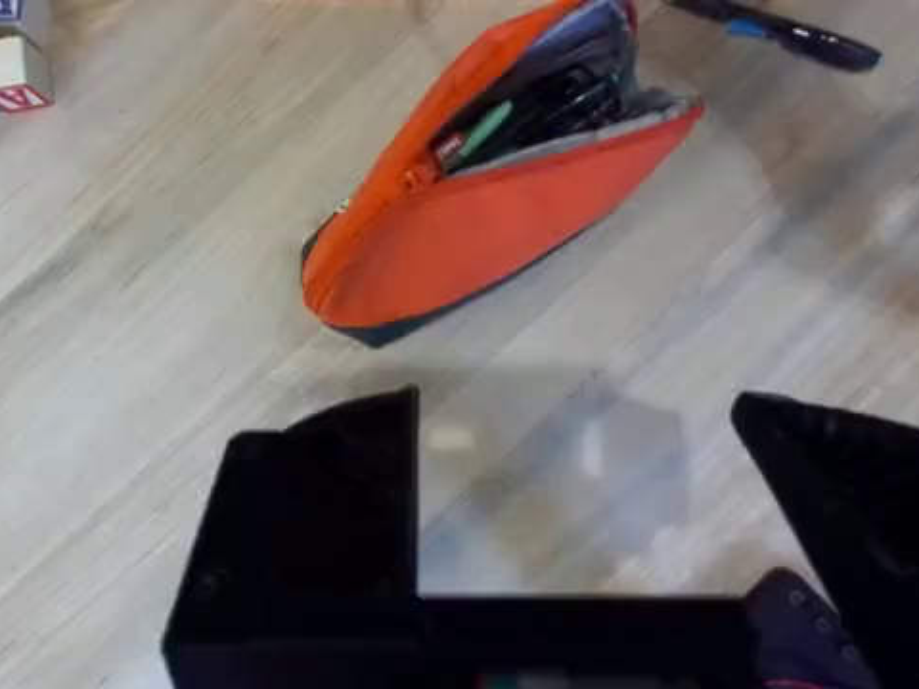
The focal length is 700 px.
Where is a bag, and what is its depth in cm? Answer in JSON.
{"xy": [483, 192], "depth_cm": 33.6}
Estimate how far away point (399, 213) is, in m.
0.333
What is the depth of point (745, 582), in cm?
39.8
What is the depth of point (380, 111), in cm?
43.0
